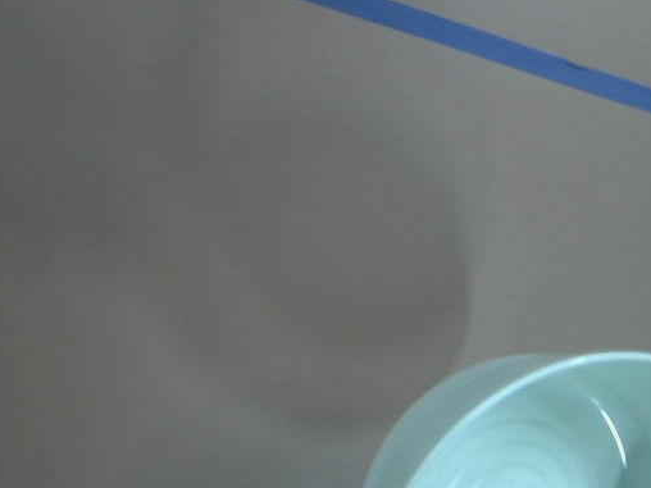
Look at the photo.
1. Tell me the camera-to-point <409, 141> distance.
241 millimetres
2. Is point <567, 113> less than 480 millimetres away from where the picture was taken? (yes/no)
yes
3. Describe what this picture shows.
A shiny pale green bowl is partly in view at the bottom right of a plain grey-brown surface, with a strip of blue tape crossing the top right.
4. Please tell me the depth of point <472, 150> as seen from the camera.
246 millimetres
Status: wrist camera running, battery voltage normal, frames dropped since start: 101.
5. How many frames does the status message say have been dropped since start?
The status message says 101 frames have been dropped.
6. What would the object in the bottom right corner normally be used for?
It is normally used for holding or serving food.
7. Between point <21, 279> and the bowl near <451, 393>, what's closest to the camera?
the bowl near <451, 393>
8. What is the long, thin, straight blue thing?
It looks like a strip of tape stuck to the surface.
